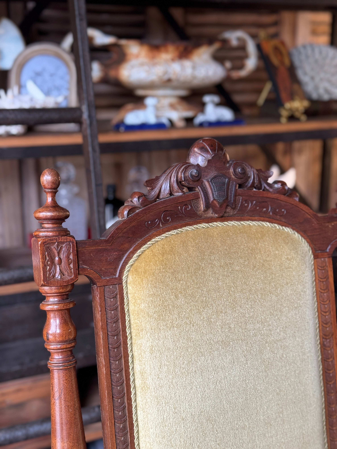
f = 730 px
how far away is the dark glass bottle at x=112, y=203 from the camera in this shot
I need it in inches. Its depth is about 88.1 inches.
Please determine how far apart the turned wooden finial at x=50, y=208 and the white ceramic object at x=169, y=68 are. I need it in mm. Roughly 971 millimetres in a straight line.
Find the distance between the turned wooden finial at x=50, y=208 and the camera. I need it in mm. 1218 millimetres.
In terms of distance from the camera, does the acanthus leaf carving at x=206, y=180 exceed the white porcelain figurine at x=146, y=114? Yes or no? No.
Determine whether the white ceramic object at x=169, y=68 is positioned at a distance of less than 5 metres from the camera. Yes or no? Yes.
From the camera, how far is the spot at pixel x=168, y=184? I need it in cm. Approximately 129.8 centimetres.
